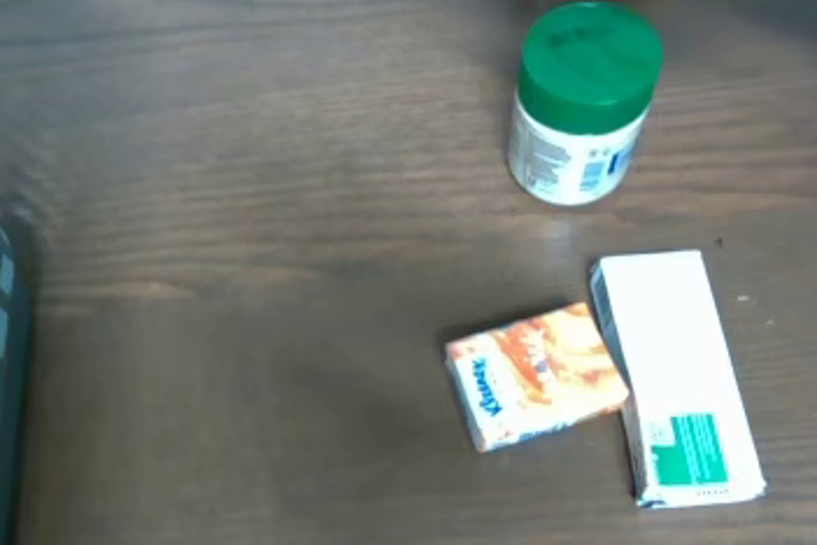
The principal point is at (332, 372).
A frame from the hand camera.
xyz of the green-lidded jar relative to the camera, in inches, axes x right, y down, z forward. -> [5.0, -6.2, 14.4]
